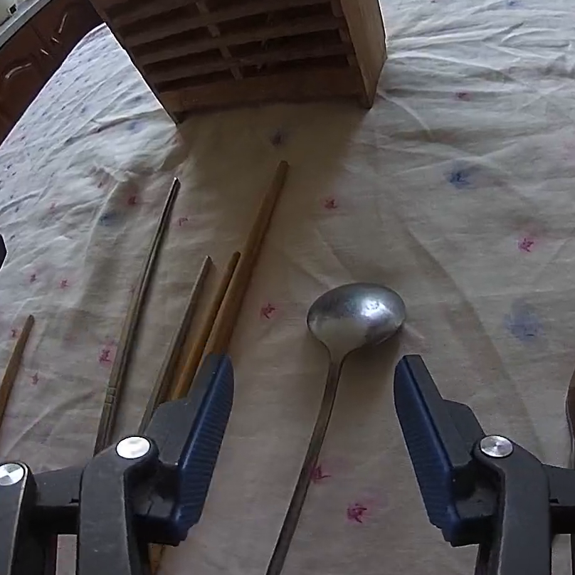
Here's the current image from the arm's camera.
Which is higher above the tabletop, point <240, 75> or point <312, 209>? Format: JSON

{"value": "point <240, 75>"}

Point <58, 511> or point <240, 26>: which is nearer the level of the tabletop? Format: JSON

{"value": "point <240, 26>"}

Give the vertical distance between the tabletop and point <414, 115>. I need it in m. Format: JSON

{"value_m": 0.000}

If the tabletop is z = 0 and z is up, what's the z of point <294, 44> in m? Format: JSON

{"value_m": 0.041}

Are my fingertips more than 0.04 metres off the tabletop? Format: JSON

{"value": false}

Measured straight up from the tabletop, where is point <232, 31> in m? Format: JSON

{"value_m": 0.056}

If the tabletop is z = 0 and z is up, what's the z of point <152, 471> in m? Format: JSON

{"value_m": 0.073}

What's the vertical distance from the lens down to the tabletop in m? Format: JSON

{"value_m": 0.143}

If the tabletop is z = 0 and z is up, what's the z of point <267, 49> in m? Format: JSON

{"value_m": 0.041}

